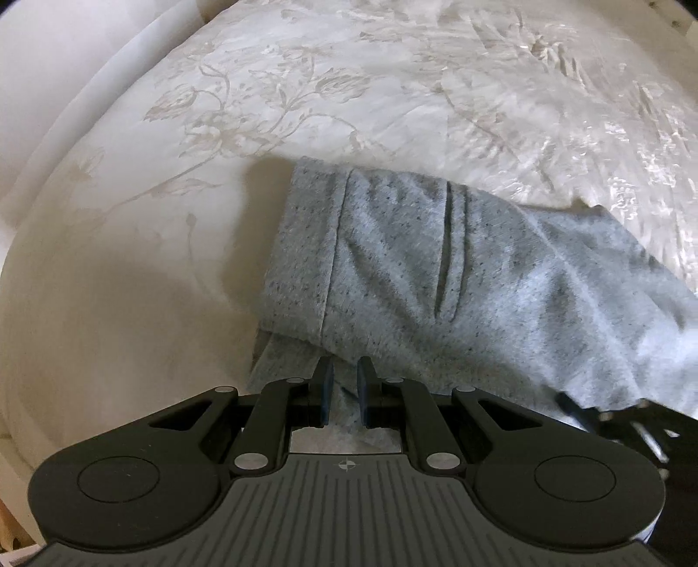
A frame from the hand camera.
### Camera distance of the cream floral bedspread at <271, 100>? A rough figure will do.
About 28cm

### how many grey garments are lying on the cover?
just one

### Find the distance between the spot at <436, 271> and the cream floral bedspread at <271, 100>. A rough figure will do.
About 24cm

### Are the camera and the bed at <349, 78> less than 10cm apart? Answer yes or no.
No

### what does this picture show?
a black robot gripper is held over a rumpled grey garment lying on a cream, floral-patterned cover.

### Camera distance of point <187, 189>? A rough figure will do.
About 25cm

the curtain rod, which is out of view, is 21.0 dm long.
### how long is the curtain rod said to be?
21.0 dm

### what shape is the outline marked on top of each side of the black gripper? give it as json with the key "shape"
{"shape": "oval"}

